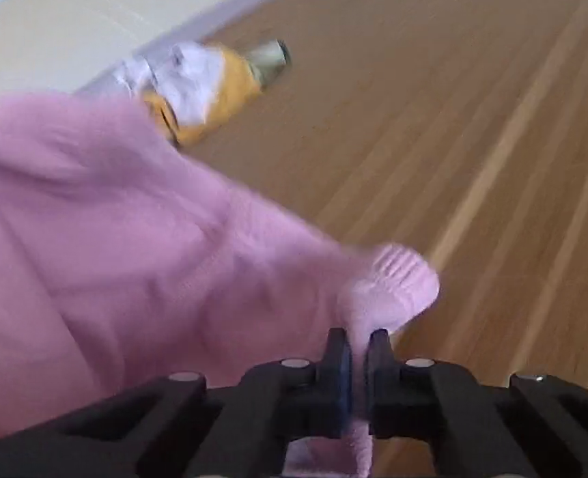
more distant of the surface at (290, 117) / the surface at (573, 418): the surface at (290, 117)
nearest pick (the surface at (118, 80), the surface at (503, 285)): the surface at (503, 285)
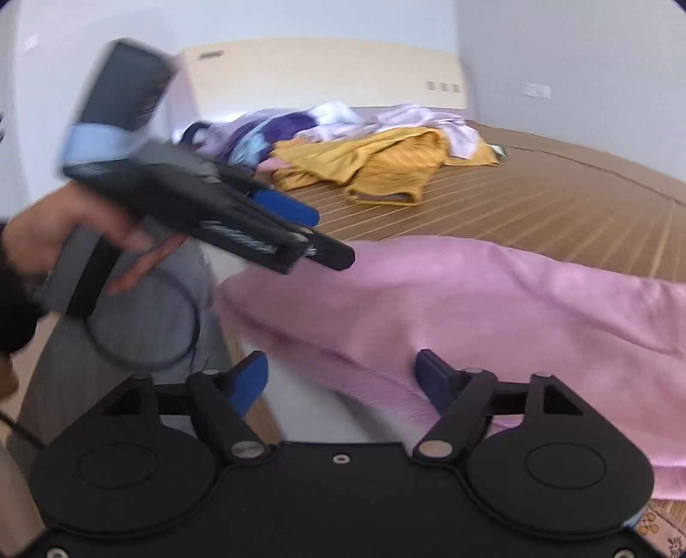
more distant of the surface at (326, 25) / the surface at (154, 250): the surface at (326, 25)
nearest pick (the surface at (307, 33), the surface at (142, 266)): the surface at (142, 266)
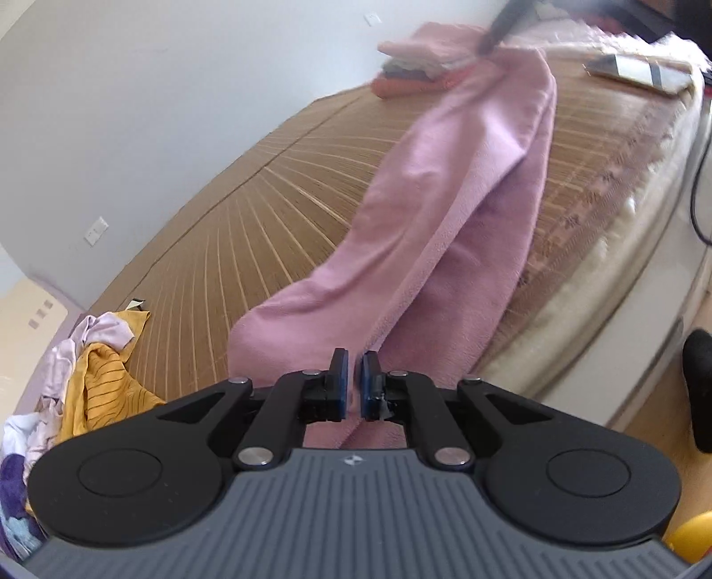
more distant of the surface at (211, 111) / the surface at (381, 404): the surface at (211, 111)
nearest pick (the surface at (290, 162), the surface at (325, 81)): the surface at (290, 162)
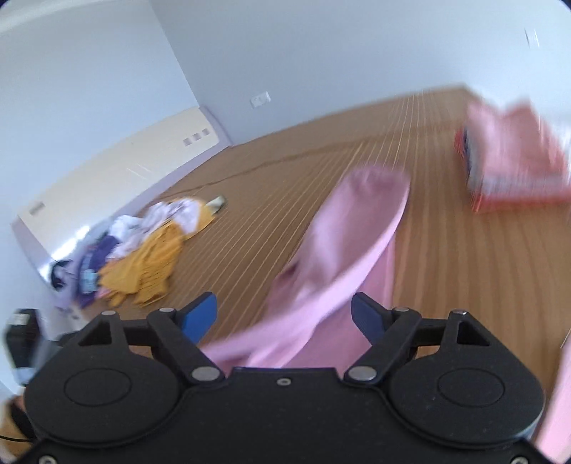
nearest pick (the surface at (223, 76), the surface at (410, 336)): the surface at (410, 336)
